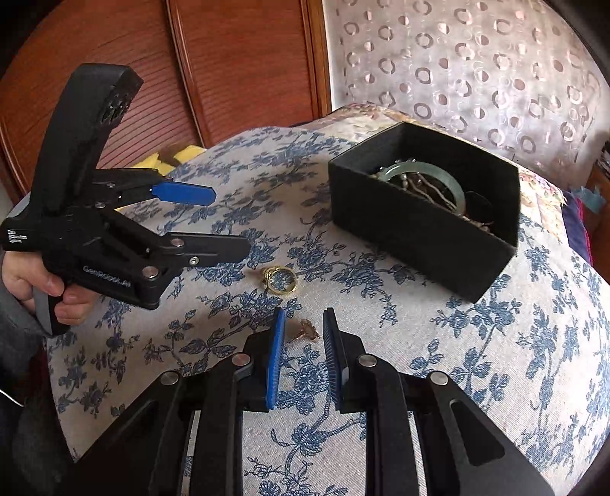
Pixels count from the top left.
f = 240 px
- Can you tell how far the spot at pixel column 455, row 194 is from the camera (centimeters)? Number only.
= 15
- The spot at pixel column 434, row 105 is how far from the camera (centimeters)? Number only.
= 137
- what depth is the spot at pixel column 365, row 113 at
Measure in centimeters. Number only.
= 107
- in the picture how much farther away the spot at pixel column 415, row 361 is than the spot at pixel column 244, row 406
Measure in centimeters. Number only.
= 5
- From the camera, how far is the spot at pixel column 202, row 279 (centimeters)? Number only.
= 17
